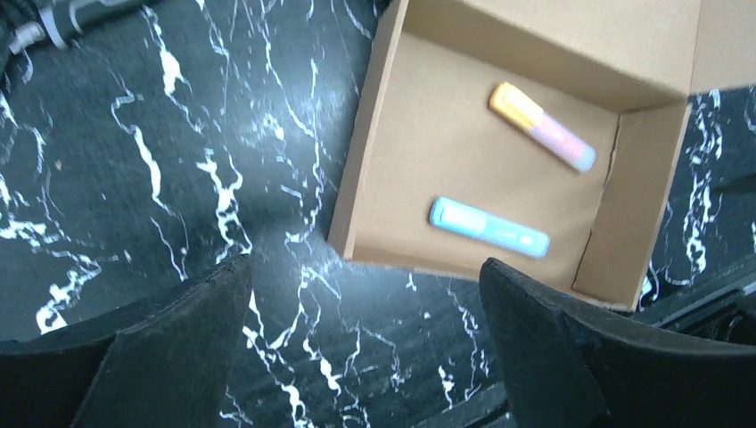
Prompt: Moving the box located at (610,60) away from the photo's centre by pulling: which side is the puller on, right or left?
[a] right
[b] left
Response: [a] right

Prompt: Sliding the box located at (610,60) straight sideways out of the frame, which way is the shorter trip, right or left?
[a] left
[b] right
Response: [b] right

